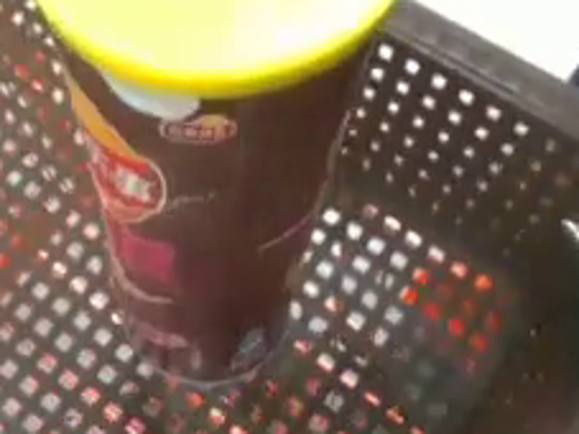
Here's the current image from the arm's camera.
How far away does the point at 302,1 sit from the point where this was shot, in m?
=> about 0.149 m
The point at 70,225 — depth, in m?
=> about 0.349 m
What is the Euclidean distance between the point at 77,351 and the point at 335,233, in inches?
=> about 4.6 in
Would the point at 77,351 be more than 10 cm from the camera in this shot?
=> yes
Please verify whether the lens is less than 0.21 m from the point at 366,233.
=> no
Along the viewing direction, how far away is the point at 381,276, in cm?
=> about 35.1 cm
